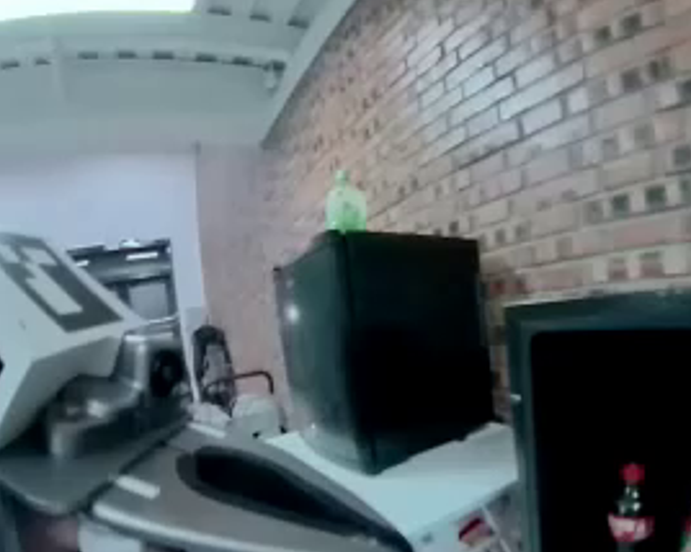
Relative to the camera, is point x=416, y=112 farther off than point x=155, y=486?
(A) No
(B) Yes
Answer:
B
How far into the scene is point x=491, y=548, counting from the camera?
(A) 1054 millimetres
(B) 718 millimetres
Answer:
B
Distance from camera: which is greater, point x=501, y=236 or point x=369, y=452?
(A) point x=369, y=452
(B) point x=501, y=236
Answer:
B
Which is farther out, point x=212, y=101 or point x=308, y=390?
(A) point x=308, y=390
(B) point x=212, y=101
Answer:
B
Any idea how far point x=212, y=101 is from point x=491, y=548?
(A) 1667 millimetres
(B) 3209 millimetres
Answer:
B
